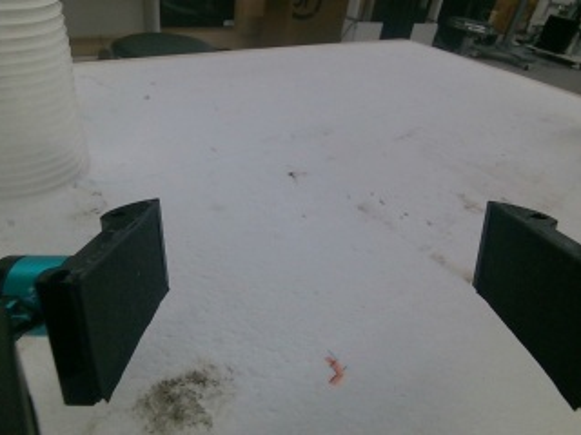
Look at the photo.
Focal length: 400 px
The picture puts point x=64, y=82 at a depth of 19.1cm.
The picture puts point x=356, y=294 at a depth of 17.6cm.
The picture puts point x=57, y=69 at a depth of 18.5cm.
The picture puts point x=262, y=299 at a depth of 16.5cm.
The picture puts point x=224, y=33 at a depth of 268.1cm.
